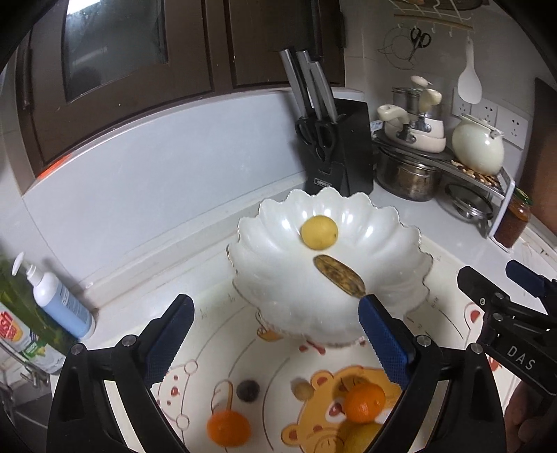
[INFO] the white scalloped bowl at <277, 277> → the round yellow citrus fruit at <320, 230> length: 4.1 in
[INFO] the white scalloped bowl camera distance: 12.5 in
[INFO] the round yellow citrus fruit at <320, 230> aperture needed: 2.4 in
